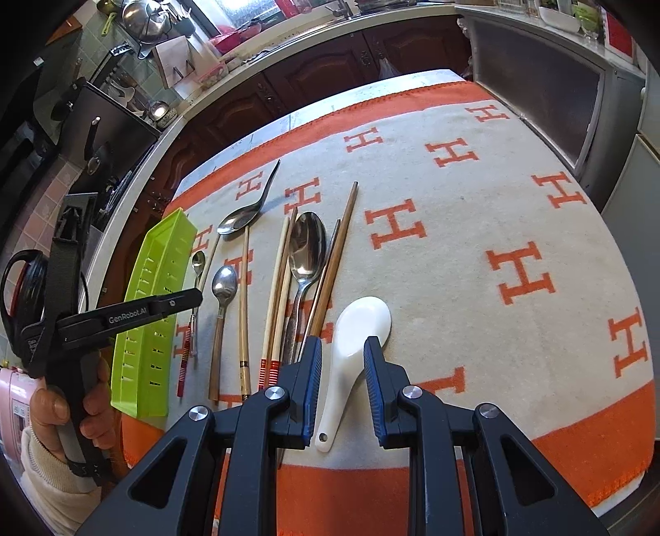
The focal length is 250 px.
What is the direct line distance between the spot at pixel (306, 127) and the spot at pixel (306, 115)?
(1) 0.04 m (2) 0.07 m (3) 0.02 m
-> 2
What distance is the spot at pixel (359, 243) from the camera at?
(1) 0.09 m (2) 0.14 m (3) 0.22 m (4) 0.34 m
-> 3
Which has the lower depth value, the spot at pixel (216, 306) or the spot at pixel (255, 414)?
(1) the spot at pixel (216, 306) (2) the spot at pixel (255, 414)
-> 2
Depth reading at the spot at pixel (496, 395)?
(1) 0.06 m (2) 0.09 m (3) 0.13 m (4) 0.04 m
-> 3
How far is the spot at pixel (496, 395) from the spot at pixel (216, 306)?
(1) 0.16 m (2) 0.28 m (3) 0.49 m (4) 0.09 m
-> 2
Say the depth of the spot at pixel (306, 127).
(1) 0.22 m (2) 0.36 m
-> 2
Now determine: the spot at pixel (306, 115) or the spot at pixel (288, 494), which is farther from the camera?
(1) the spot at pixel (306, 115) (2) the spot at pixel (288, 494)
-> 1
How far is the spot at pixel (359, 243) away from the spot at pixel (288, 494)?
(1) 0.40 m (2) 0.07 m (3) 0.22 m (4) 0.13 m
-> 3
